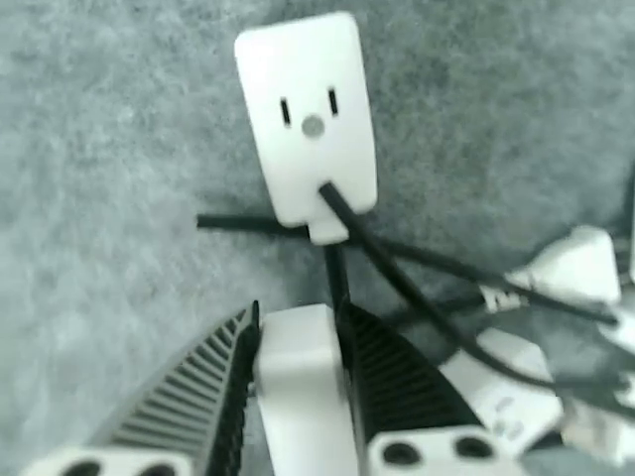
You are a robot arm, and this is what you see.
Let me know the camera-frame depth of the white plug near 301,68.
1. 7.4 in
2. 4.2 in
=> 2. 4.2 in
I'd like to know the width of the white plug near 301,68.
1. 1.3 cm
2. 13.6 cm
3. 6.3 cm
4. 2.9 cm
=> 4. 2.9 cm
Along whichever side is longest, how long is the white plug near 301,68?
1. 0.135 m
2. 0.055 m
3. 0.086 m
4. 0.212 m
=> 2. 0.055 m
